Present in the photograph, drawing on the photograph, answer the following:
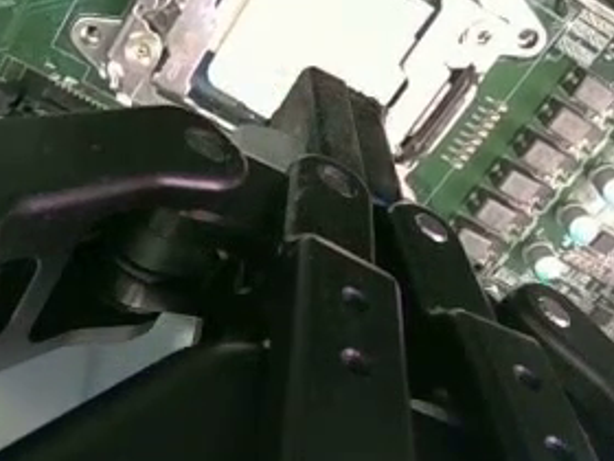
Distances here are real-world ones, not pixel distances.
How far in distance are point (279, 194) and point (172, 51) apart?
3.95 inches

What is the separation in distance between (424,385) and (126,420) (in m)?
0.041

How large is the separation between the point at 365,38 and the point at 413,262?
0.352 ft

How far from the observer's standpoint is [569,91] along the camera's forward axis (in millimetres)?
226

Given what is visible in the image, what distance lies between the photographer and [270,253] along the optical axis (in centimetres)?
11.0

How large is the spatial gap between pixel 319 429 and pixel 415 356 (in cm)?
3.6

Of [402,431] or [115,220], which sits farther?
[115,220]

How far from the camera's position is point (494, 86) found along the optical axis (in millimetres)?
229

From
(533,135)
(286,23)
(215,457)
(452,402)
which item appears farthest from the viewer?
(533,135)

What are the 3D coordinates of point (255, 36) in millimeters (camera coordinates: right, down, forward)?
(-13, -47, 208)

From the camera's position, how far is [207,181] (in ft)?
0.345

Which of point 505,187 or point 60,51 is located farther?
point 505,187

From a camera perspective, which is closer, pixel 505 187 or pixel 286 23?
pixel 286 23

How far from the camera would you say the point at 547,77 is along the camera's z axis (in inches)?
9.00

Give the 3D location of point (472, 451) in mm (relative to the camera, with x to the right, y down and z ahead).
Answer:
(17, 22, 90)

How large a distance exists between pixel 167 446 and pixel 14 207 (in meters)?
0.028

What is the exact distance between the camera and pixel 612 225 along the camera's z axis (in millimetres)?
254

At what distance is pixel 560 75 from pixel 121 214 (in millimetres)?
159

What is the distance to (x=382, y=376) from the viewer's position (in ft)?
0.276

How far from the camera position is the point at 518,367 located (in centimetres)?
9.7

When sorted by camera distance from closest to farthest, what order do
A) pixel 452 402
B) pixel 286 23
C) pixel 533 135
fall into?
pixel 452 402
pixel 286 23
pixel 533 135

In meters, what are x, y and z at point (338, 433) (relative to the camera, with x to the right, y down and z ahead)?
(0.003, 0.017, 0.074)

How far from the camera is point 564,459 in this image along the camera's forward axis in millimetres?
87
